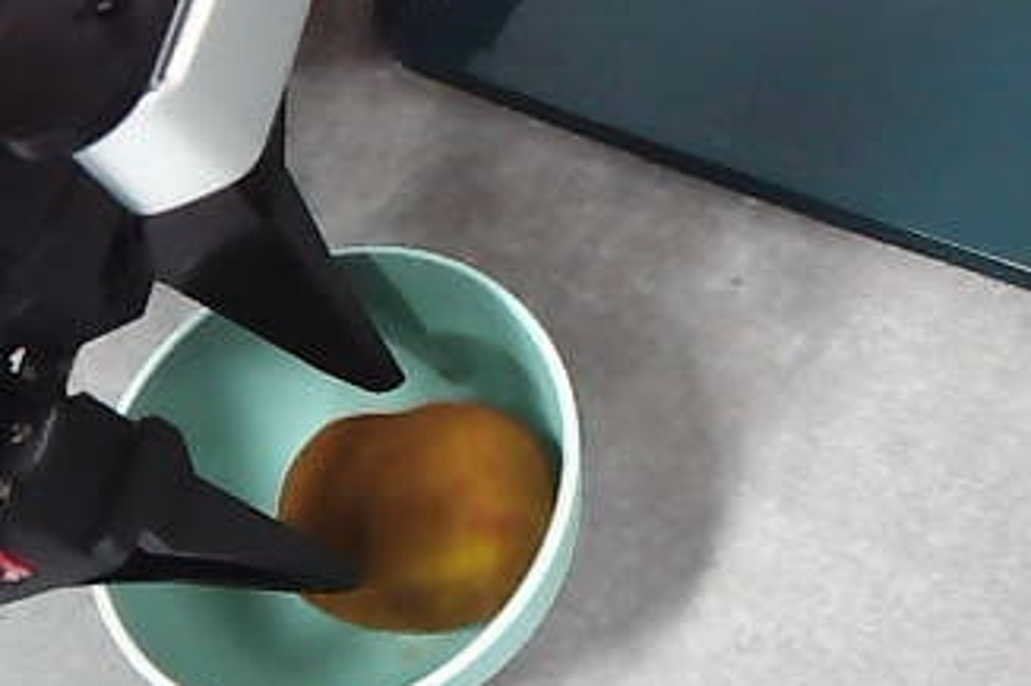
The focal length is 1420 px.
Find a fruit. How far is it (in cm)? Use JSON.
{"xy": [453, 513], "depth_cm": 32.8}
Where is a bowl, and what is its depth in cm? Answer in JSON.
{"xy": [226, 681], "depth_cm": 32.5}
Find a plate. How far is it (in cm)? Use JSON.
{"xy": [934, 23], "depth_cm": 38.8}
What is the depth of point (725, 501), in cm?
36.0
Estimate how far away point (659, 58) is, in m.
0.407
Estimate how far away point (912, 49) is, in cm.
38.7
